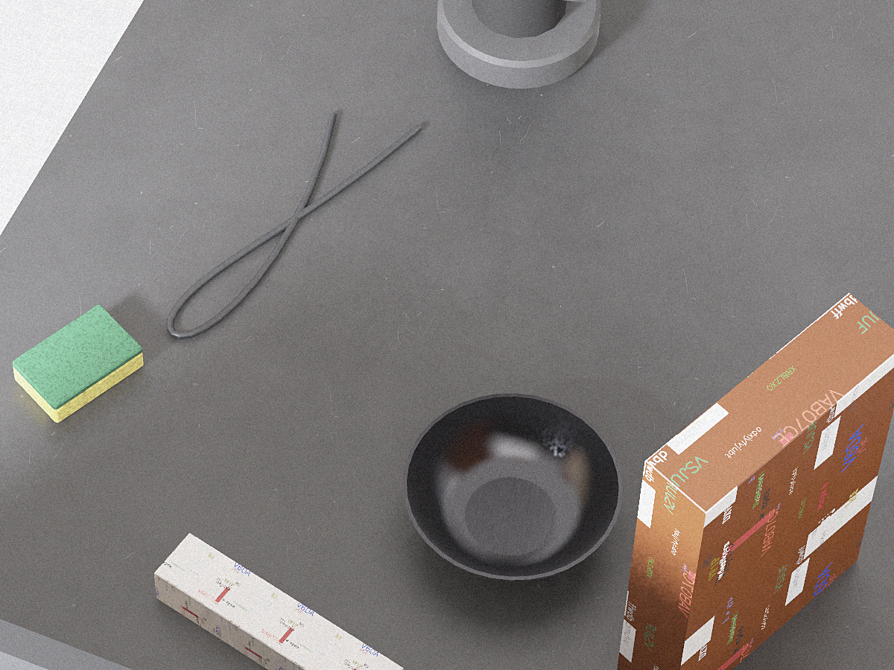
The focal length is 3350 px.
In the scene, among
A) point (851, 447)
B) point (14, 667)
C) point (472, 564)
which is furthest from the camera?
point (472, 564)

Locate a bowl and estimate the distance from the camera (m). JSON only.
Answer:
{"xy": [512, 487], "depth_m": 2.541}

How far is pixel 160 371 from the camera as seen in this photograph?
8.525 ft

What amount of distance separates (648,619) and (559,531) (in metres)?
0.178

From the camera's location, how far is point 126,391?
101.84 inches

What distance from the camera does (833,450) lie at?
2305 mm

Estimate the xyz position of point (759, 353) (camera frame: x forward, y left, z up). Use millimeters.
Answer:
(2620, -244, -15)

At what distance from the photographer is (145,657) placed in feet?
8.055

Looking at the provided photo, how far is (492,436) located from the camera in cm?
254.7

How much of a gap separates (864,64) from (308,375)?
1.821ft

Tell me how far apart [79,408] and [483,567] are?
0.341 meters

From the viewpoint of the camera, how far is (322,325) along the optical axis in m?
2.626

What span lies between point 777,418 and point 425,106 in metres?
0.617

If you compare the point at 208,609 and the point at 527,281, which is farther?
the point at 527,281

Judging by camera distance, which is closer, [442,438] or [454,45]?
[442,438]

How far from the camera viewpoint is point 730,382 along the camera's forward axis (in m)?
2.605

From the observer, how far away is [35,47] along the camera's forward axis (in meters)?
3.853

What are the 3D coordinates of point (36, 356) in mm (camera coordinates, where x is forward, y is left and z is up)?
(2573, 315, -17)
